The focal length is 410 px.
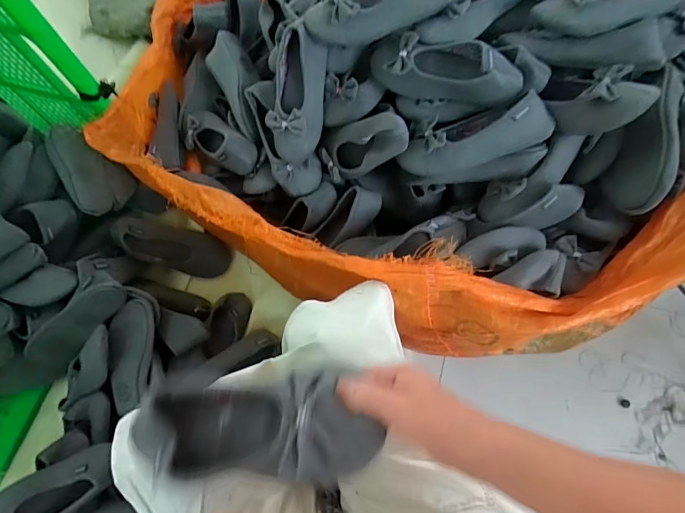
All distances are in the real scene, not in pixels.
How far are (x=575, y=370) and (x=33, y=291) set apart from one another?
1084 millimetres

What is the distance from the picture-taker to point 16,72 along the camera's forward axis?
31.71 inches

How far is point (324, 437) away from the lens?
1.046ft

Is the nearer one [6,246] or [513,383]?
[6,246]

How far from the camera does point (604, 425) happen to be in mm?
830

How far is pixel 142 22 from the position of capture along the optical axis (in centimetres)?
106.2

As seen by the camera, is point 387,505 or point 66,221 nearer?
point 387,505

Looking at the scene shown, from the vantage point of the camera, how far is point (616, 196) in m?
0.65

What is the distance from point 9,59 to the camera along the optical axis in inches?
30.00

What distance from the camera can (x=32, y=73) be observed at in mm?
787

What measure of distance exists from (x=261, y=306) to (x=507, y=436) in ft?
2.21

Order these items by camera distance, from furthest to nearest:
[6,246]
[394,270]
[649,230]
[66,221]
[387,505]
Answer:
[66,221], [6,246], [649,230], [394,270], [387,505]

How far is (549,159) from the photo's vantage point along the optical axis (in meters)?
0.66

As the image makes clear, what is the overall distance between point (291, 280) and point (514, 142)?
1.437 feet

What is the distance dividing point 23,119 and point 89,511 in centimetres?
81.4

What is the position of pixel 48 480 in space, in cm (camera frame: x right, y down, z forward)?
(-47.5, 36.2, 65.9)

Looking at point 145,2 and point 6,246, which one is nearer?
point 6,246

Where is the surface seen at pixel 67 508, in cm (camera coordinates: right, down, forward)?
(-46.0, 42.3, 68.4)

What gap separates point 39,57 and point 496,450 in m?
0.91

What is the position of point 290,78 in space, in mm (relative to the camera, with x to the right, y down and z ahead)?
(-94, -325, 745)

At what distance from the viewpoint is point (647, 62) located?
621mm

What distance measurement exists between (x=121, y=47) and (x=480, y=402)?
1353 millimetres

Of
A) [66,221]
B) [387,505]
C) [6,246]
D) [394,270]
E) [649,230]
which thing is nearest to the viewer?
[387,505]
